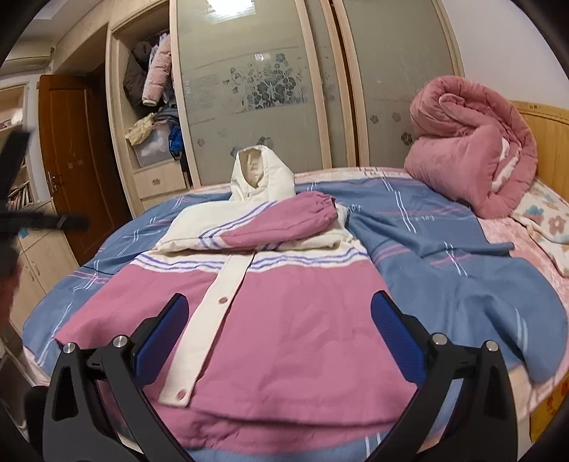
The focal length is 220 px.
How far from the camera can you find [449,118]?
571 mm

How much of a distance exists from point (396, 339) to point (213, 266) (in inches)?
15.64

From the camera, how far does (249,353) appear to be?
0.717 ft

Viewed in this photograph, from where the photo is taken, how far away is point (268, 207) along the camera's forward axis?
559 mm

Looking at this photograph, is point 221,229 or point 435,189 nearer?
point 221,229

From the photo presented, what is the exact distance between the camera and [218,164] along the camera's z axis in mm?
1211

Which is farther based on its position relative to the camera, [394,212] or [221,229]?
[394,212]

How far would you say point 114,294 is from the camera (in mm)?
325

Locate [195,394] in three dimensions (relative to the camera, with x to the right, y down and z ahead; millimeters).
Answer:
(-93, 177, 174)

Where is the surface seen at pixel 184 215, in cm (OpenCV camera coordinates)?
(-26.7, -4.5, 55.9)

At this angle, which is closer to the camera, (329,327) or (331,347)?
(331,347)

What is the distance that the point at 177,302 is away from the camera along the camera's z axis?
10.1cm

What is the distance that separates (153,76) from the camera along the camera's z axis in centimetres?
95.1

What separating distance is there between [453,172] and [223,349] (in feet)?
2.679

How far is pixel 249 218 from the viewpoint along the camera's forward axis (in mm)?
515

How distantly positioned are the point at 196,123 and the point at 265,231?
101.7 cm

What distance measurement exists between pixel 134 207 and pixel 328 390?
1664 mm

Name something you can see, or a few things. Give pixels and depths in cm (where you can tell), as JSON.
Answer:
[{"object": "rolled pink quilt", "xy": [472, 156]}, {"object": "white button strip", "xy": [227, 280], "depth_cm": 37.5}]
